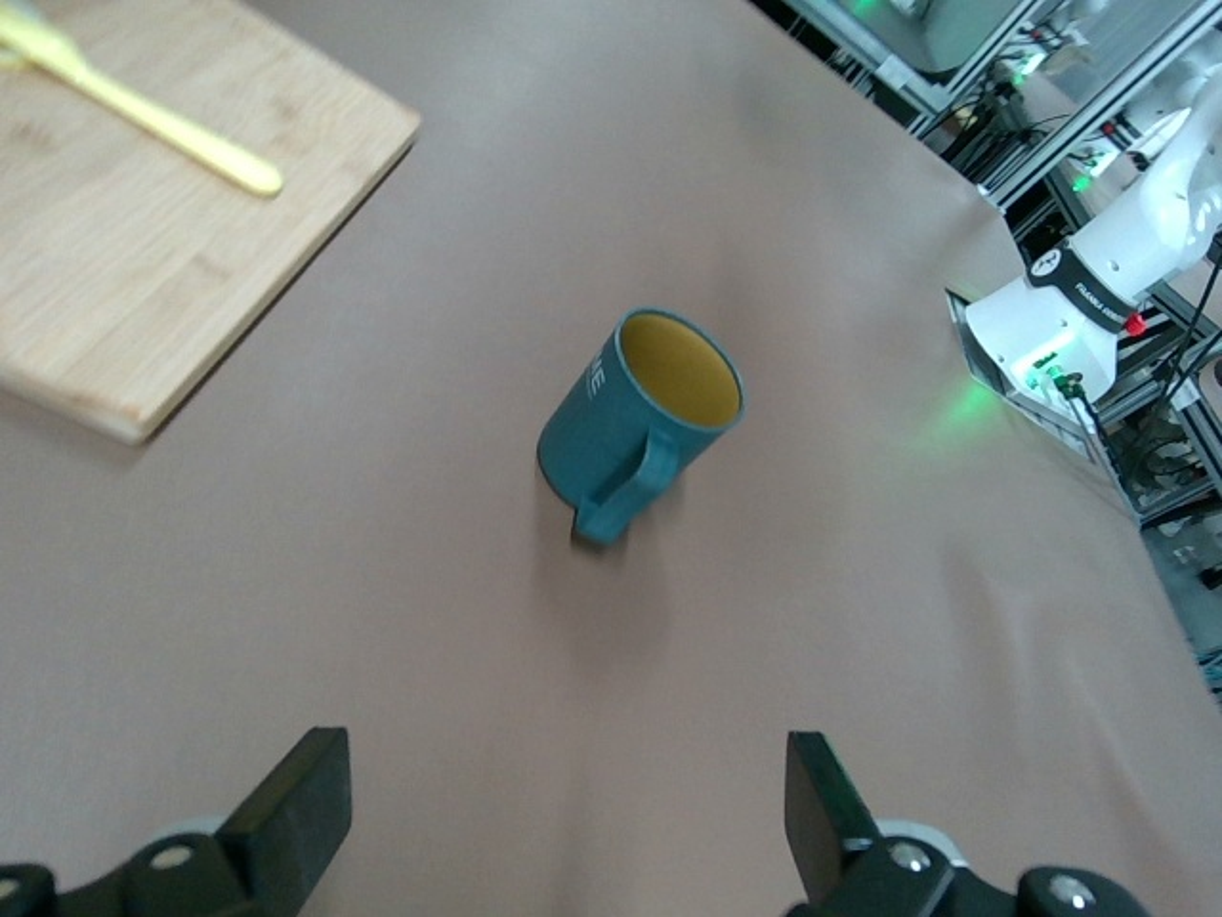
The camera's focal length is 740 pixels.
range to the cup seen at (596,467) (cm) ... 39
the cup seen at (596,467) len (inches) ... 5
